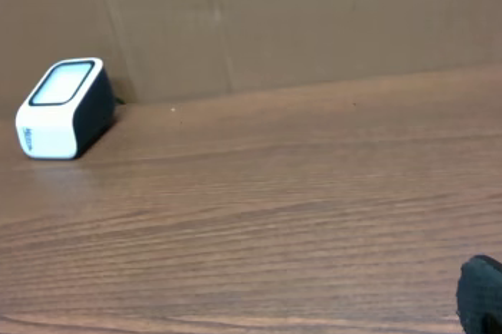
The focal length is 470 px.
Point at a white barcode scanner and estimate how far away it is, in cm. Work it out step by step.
Position in the image: (63, 118)
Opposite edges: (27, 155), (104, 69)
Size in the image = sqrt((104 - 27)**2 + (155 - 69)**2) = 115 px
Real size ~ 14.3 cm
Distance = focal length * real size / size in the image = 470 * 14.3 / 115 = 58.4 cm
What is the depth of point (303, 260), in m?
0.35
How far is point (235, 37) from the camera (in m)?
0.63
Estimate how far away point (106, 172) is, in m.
0.53
